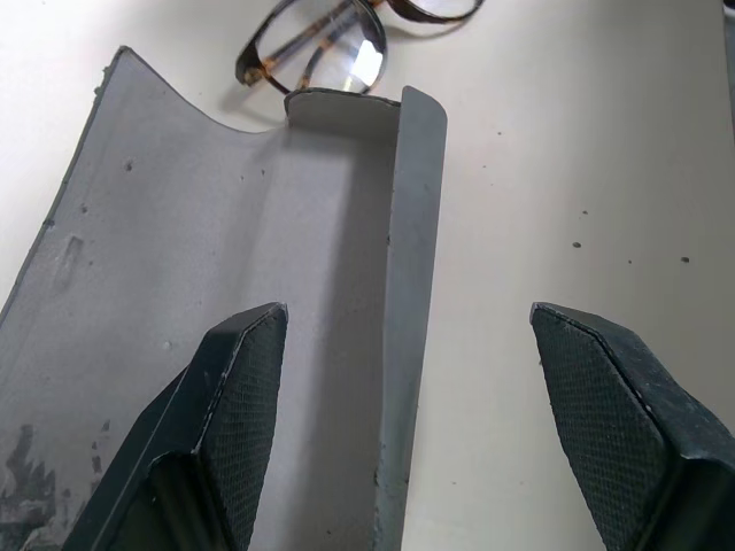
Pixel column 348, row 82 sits 0.19 meters from the camera.
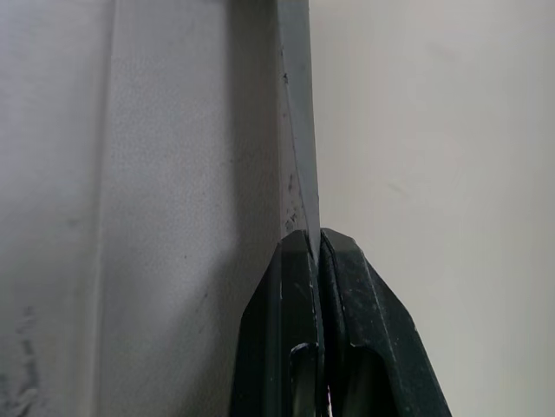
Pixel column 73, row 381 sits 0.09 meters from the camera.
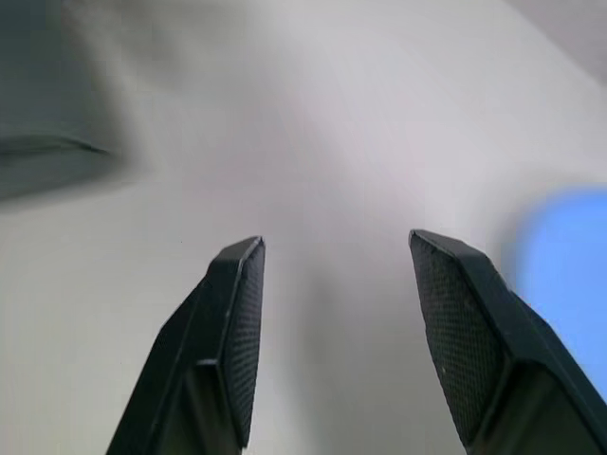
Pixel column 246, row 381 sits 0.07 meters from the camera.
